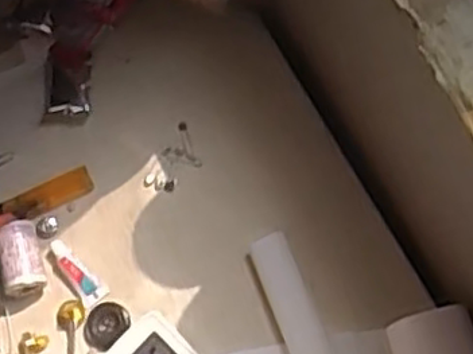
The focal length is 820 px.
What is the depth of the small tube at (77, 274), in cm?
56.7
